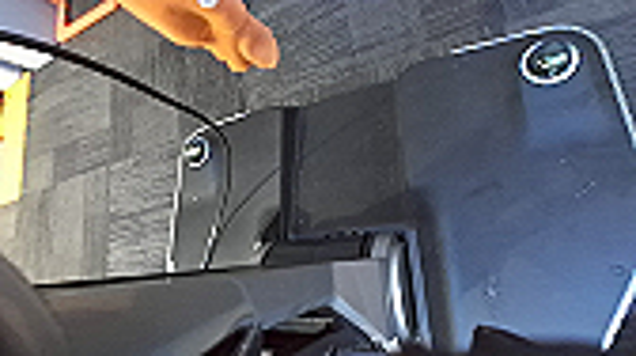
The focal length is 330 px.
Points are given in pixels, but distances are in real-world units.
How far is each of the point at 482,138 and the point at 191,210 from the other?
1.563 ft

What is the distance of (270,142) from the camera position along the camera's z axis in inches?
21.83

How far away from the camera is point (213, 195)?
1.898 ft

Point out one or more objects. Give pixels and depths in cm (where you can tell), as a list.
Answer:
- big flat plate [509, 191]: 37.3 cm
- floor [115, 142]
- round shiny fitting [547, 54]: 38.0 cm
- dark bar [289, 172]: 54.0 cm
- yellow strip [13, 142]

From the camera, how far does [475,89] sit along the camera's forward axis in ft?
1.384

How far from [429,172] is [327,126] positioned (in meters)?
0.203

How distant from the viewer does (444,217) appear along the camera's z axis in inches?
15.54

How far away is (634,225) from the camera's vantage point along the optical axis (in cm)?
31.6

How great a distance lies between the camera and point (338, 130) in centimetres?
54.5

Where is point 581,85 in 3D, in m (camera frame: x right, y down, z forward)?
(0.305, -0.107, 0.367)

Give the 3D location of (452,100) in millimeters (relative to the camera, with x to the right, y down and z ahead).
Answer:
(188, -106, 433)

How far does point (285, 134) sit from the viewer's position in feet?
1.822

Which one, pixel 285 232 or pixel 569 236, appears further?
pixel 285 232

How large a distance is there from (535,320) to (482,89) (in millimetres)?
271

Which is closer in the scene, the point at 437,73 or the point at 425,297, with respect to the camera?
the point at 425,297

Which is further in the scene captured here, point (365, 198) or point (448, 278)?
point (365, 198)

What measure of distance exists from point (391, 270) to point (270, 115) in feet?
1.152

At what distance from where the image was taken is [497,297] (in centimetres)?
35.0
